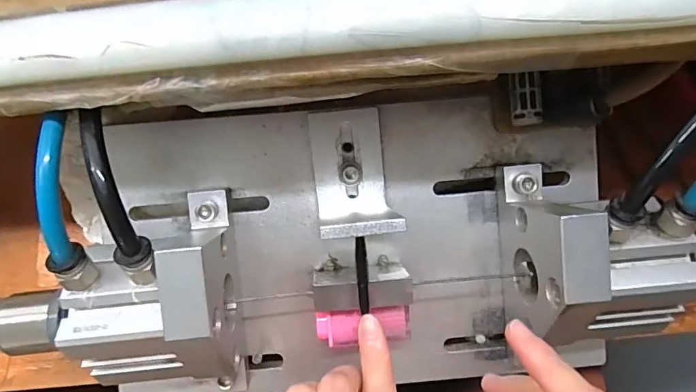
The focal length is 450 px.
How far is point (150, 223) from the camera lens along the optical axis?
24.3cm

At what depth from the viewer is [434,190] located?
254 millimetres

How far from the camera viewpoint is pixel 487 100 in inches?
9.72

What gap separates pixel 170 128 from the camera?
244 millimetres

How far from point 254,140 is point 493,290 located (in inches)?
6.22

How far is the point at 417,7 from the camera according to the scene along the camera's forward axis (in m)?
0.16

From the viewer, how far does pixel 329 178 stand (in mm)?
243

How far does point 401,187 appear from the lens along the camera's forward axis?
251 mm

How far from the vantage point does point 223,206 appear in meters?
0.24

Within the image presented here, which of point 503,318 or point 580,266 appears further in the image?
point 503,318

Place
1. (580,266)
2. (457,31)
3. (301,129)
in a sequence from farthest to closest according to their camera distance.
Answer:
1. (301,129)
2. (580,266)
3. (457,31)

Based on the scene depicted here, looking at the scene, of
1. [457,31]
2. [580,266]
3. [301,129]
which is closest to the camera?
[457,31]

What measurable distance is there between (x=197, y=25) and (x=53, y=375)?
9.74 inches

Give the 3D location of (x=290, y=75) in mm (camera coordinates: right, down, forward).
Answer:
(-22, -45, 167)

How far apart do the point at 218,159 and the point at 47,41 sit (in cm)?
10.3

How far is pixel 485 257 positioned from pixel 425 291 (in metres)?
0.04

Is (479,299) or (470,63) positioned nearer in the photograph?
(470,63)

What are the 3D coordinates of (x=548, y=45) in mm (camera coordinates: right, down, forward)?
(74, -55, 169)

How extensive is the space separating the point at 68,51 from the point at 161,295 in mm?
99

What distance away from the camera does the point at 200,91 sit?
169mm

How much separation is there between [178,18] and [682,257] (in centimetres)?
23.3

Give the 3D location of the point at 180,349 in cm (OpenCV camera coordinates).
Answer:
(-7.3, 6.7, 19.7)

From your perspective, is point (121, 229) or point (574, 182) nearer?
point (121, 229)
